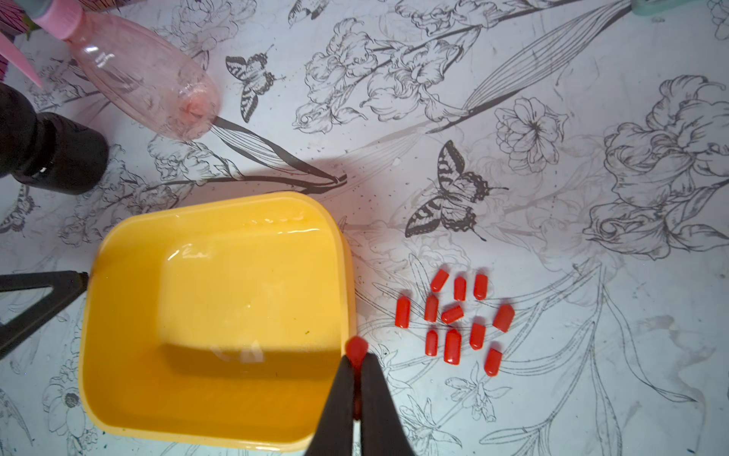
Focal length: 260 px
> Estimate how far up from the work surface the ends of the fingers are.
5.3 inches
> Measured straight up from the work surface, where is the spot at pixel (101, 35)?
4.3 inches
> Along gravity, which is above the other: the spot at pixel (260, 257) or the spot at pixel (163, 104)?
The spot at pixel (163, 104)
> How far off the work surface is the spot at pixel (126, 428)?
2.5 inches
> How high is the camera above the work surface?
9.3 inches
